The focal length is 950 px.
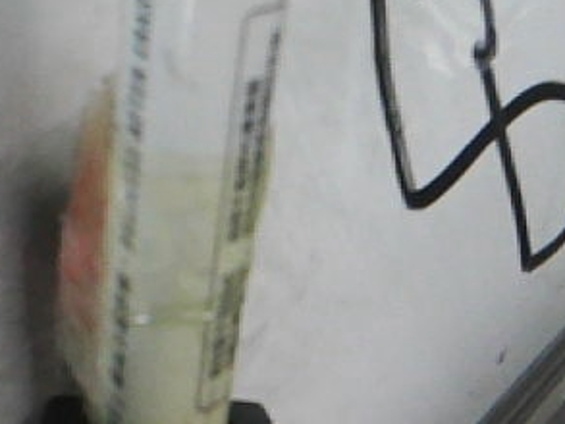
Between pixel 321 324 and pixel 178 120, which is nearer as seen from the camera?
pixel 178 120

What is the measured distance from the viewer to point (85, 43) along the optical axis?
107 millimetres

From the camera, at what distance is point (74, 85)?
0.107m

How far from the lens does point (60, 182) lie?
10.8cm

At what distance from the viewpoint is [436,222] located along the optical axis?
0.545ft

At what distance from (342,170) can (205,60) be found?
70 millimetres

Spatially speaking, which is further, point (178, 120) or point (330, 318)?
point (330, 318)

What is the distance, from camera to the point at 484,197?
177 mm

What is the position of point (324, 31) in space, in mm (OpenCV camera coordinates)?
(6, -25, 136)

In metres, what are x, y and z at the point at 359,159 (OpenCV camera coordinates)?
(0.012, -0.008, 0.147)

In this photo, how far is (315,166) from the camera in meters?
0.140

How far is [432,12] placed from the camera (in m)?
0.153

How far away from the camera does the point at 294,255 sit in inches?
5.51

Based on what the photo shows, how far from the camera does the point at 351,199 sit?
14.7 centimetres

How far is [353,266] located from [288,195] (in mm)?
21

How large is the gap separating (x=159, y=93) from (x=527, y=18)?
0.113m

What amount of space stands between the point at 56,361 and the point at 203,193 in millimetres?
40

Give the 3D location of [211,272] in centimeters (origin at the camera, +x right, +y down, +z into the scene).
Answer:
(-0.7, 0.6, 8.7)

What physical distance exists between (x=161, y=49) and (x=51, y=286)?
0.043 m

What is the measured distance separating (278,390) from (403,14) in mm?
60
